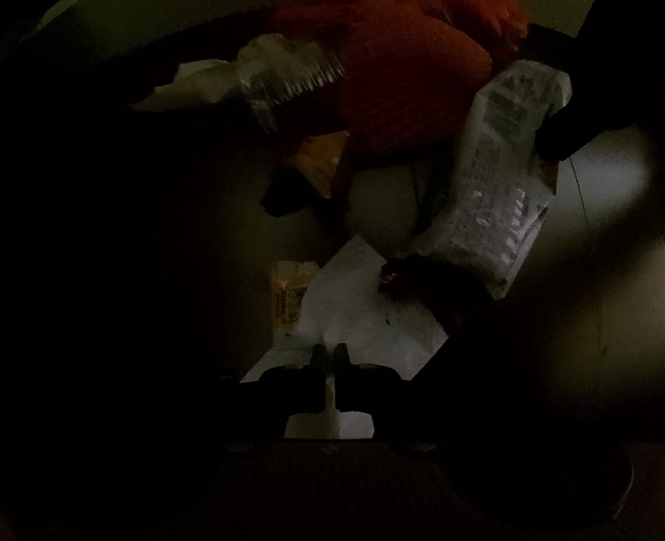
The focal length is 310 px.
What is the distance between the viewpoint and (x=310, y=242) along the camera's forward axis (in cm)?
16.8

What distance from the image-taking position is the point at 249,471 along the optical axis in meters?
0.05

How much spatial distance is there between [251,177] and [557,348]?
25.4cm

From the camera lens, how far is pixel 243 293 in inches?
6.59

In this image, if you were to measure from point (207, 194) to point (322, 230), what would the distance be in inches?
2.84

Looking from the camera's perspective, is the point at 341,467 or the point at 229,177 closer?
the point at 341,467

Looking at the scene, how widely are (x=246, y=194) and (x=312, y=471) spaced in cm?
15.1

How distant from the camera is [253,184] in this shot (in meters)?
0.17

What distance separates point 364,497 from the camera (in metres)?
0.05

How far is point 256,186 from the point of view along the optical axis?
168 mm

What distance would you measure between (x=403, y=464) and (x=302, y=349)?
0.267ft

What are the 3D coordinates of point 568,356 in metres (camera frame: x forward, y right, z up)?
(0.196, 0.193, -0.064)

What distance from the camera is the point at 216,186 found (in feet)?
0.55

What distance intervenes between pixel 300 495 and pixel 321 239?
0.447ft

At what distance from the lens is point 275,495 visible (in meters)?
0.05

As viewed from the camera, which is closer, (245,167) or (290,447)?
(290,447)

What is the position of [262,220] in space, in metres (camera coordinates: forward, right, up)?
(0.167, -0.039, 0.032)

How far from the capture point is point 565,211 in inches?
7.51

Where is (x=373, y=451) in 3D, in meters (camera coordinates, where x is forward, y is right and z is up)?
(0.058, 0.008, -0.037)

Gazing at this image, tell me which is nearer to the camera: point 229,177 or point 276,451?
point 276,451

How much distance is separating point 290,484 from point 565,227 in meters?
0.25
